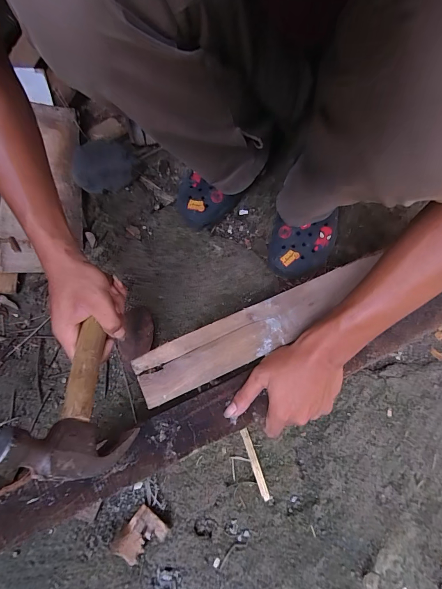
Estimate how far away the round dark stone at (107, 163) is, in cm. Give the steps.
Edges: (72, 165), (135, 165)
Physical span ~ 11.7 cm
Span in the image = 135 - 72 = 63 px
Focal length ~ 310 px
Depth = focal length * physical span / span in the image = 310 * 11.7 / 63 = 57.6 cm
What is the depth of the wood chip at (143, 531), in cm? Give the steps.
Edges: (157, 515), (120, 557)
Physical span ~ 7.4 cm
Span in the image = sqrt((157 - 120)**2 + (557 - 515)**2) = 56 px
Depth = focal length * physical span / span in the image = 310 * 7.4 / 56 = 41.0 cm
